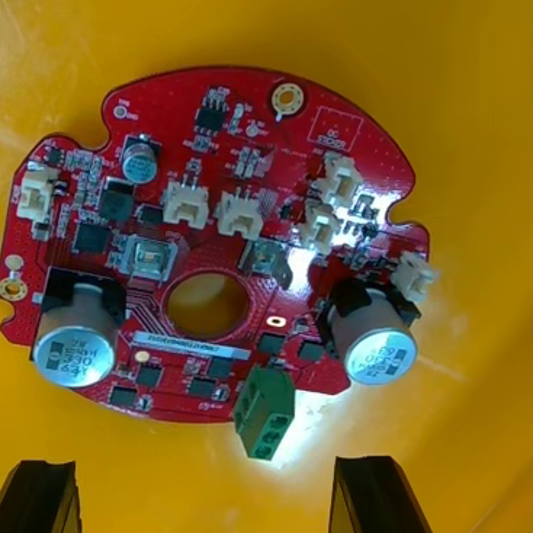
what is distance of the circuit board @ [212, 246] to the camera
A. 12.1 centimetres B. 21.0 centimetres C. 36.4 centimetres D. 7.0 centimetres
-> A.
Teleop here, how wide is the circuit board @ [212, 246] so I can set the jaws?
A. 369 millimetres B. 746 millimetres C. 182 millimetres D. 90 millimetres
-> D.
